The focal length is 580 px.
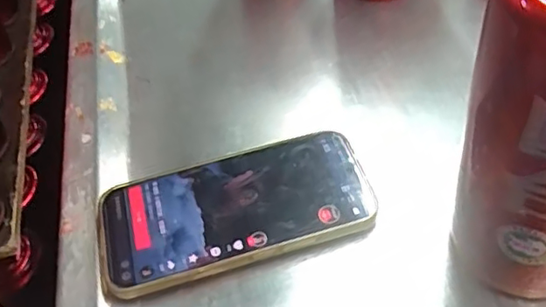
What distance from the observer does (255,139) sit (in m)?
0.387

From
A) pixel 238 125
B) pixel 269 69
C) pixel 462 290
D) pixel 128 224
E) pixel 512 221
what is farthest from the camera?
pixel 269 69

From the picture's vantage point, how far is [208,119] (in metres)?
0.407

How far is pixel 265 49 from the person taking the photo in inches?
18.17

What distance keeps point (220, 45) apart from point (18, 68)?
362 millimetres

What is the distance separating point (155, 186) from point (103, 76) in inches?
4.92

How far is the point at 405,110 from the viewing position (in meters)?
0.402

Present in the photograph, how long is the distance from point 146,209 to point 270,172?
0.254 feet

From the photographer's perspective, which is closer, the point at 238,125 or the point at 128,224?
the point at 128,224

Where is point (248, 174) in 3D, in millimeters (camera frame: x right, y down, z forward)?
(-15, 13, 359)

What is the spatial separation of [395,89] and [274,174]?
12.0cm

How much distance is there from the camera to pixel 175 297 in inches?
12.74

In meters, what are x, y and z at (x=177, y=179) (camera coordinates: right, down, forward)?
(-0.059, 0.016, 0.363)

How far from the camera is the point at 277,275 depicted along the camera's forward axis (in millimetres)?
324

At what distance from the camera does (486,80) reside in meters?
0.242

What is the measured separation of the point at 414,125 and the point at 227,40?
0.171 metres

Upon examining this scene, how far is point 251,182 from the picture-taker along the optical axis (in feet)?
1.167

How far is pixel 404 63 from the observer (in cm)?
43.2

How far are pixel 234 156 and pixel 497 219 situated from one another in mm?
173

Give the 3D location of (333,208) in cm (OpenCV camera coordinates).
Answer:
(3.5, 3.2, 33.7)

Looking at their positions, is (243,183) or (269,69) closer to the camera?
(243,183)

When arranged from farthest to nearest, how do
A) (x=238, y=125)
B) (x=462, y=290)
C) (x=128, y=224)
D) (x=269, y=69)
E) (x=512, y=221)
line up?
(x=269, y=69), (x=238, y=125), (x=128, y=224), (x=462, y=290), (x=512, y=221)

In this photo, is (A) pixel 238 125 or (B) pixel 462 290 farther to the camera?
(A) pixel 238 125
